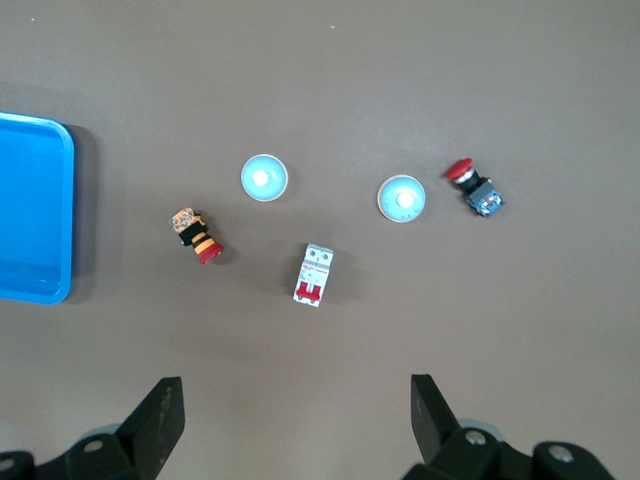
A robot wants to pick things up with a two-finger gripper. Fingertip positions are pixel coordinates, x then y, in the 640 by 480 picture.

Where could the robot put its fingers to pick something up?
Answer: [[263, 148], [267, 207]]

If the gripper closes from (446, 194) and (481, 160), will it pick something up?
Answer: Yes

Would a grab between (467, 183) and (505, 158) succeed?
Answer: No

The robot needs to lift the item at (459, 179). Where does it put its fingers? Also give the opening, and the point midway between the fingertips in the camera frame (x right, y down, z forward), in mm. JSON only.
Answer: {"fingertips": [[456, 201], [490, 174]], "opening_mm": 57, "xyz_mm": [204, -72, 522]}

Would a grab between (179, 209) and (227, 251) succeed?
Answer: Yes

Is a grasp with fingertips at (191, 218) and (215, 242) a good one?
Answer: No

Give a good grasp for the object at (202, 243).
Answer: [[180, 247], [217, 220]]

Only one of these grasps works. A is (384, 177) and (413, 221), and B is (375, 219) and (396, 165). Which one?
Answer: A

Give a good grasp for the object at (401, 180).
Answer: [[387, 225], [413, 170]]

